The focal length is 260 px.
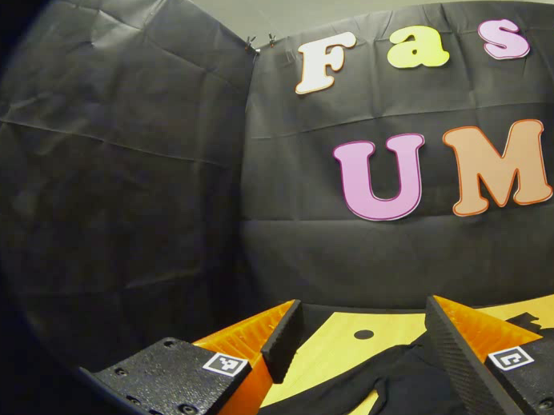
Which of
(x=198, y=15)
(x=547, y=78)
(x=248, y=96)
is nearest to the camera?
(x=547, y=78)

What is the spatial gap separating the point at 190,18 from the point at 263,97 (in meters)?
0.548

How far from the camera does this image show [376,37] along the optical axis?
0.725m

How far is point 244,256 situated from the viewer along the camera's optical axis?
102.6 cm

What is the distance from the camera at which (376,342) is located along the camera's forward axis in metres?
0.498

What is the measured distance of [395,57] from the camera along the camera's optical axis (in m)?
0.678

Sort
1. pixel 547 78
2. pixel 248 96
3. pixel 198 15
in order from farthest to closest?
pixel 248 96
pixel 198 15
pixel 547 78

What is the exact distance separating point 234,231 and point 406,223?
0.635 metres

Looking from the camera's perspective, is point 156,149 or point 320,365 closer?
point 320,365

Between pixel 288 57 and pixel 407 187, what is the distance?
0.869m

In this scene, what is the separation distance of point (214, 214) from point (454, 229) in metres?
0.786

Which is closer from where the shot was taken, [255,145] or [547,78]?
[547,78]

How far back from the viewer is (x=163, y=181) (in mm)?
714

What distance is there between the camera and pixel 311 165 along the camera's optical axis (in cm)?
86.5

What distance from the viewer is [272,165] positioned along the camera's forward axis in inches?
38.36

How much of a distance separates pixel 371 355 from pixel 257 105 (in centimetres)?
112.1

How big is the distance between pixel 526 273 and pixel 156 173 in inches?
44.33

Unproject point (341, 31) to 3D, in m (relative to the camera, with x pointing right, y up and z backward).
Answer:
(0.211, 0.862, -0.829)

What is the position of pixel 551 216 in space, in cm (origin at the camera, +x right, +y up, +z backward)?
(73.8, -6.3, -39.1)

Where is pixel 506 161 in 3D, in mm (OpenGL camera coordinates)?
(618, 133, -474)

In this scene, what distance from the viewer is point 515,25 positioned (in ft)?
1.148

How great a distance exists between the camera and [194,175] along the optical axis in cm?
82.6

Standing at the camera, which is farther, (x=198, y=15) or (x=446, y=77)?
(x=198, y=15)
